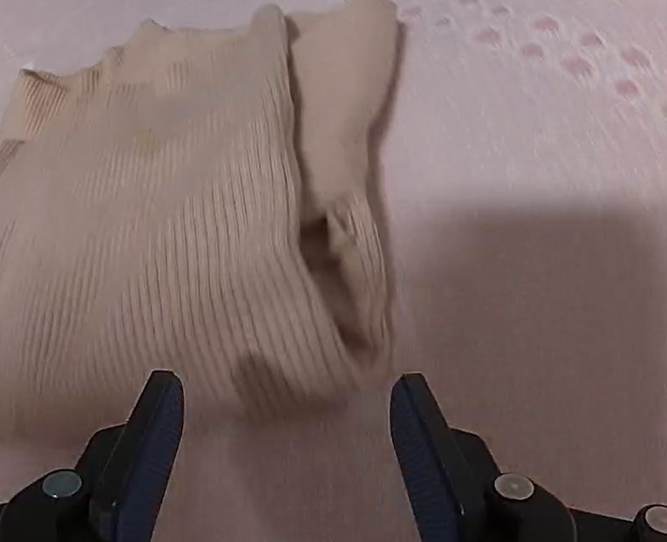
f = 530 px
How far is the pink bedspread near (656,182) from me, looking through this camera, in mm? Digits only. 173
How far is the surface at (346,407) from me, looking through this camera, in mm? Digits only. 163
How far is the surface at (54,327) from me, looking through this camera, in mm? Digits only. 179
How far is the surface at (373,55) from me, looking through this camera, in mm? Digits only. 238
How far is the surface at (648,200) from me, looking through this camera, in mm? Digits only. 171
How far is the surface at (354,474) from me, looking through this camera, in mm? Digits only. 151
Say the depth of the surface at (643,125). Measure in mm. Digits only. 188
